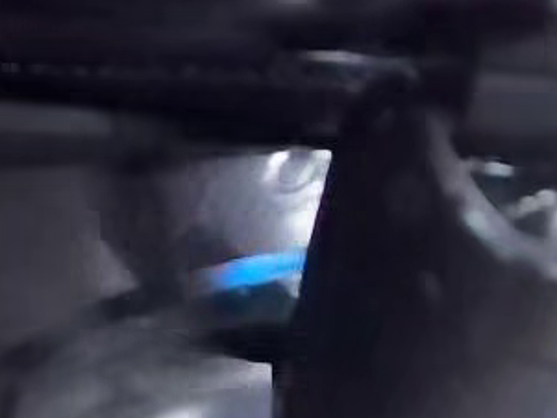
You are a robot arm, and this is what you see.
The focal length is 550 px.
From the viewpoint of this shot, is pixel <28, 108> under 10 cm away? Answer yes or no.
Yes
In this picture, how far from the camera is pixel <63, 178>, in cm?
Somewhere near 7.9 cm.
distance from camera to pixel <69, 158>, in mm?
77 mm.
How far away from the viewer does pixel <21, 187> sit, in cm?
Close to 7.7 cm.
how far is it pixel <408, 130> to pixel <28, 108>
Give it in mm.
About 47 mm apart.
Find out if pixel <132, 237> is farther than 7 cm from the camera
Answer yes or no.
Yes
